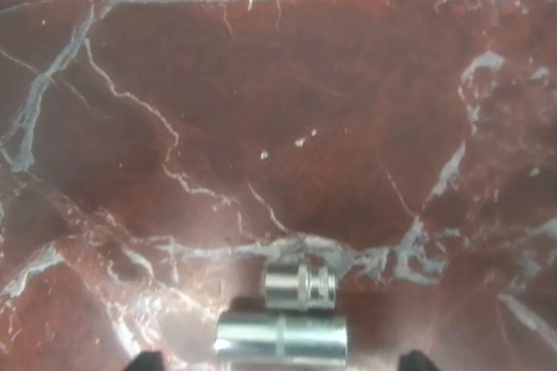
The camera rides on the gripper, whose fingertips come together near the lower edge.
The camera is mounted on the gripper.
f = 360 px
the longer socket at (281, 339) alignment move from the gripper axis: Right by 1mm and down by 24mm
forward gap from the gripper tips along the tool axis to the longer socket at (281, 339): 28mm
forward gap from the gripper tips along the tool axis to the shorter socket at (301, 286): 38mm
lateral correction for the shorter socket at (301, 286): Right by 8mm
